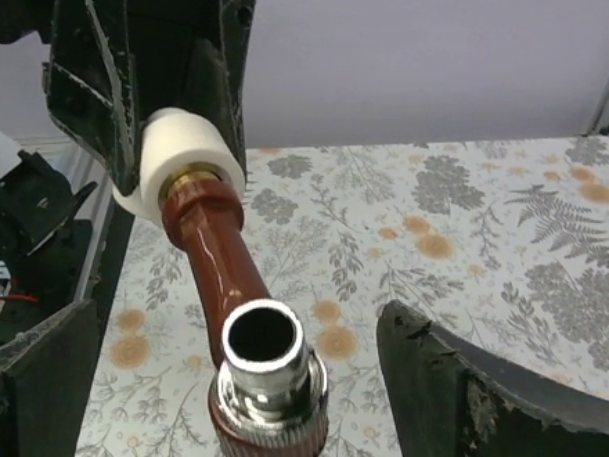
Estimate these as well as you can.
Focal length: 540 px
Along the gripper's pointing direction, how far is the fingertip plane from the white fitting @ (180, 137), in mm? Approx. 71 mm.
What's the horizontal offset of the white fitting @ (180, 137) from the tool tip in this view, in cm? Should be 1.9 cm to the left.
